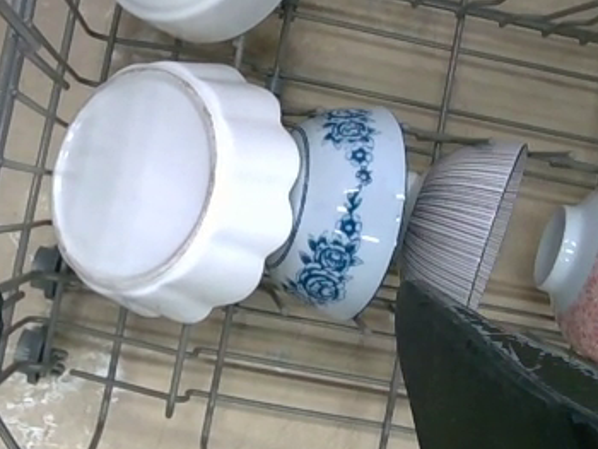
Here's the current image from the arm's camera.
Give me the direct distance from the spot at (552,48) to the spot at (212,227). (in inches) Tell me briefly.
roughly 11.9 inches
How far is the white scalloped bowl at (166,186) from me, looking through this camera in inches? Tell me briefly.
Maybe 12.1 inches.
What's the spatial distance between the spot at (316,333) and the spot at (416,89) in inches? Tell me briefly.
About 6.9 inches.
